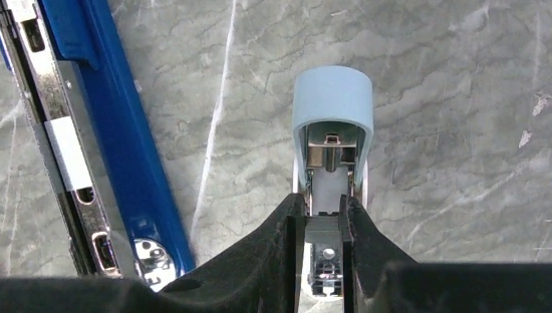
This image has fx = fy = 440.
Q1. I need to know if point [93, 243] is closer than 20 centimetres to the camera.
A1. yes

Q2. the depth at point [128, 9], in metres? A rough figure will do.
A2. 0.18 metres

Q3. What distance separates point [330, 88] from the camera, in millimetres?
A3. 110 millimetres

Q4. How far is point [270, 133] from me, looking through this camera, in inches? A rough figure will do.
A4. 7 inches

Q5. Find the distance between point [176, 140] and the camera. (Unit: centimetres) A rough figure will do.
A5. 19 centimetres

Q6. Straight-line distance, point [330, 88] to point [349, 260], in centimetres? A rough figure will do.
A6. 4 centimetres

